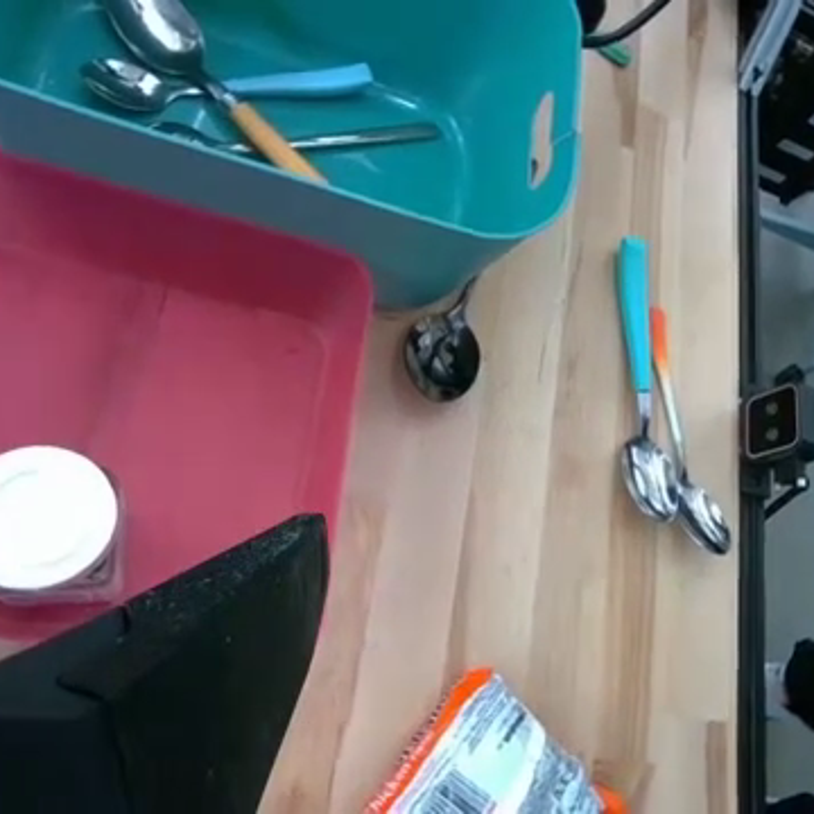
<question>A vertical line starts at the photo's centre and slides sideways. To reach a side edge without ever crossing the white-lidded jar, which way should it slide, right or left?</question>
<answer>right</answer>
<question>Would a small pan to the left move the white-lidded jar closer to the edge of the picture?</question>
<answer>no</answer>
